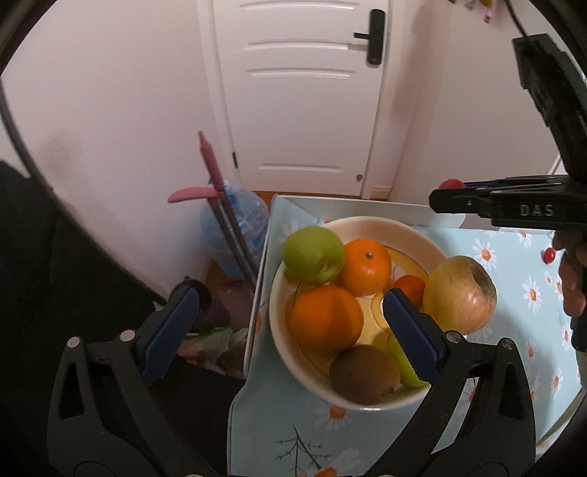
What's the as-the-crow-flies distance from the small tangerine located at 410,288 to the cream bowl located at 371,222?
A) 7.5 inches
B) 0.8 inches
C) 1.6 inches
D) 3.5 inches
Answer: D
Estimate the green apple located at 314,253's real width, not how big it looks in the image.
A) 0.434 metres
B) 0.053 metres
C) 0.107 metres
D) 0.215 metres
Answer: B
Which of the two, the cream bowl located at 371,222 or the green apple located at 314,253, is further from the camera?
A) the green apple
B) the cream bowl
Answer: B
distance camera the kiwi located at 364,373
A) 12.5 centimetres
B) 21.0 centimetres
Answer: A
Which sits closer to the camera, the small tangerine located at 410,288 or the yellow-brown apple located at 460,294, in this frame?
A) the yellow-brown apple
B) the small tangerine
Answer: A
